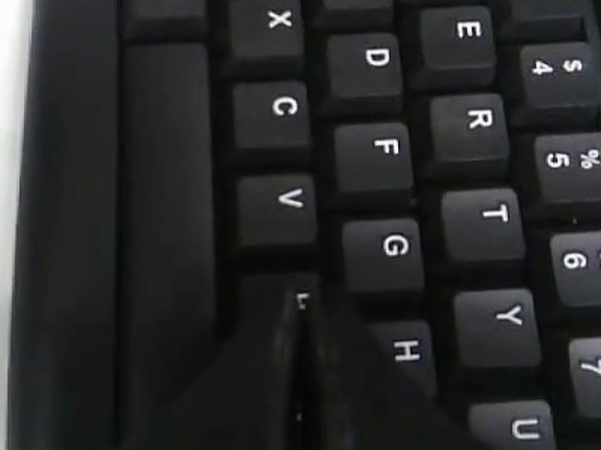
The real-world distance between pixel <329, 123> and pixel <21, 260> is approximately 6.5 cm.
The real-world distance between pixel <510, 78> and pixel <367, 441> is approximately 9.5 cm.
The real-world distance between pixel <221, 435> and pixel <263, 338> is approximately 2.5 cm.
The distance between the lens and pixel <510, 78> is 14.6 cm.
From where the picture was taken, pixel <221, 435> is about 7.4 cm away.
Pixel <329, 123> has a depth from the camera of 14.3 cm.
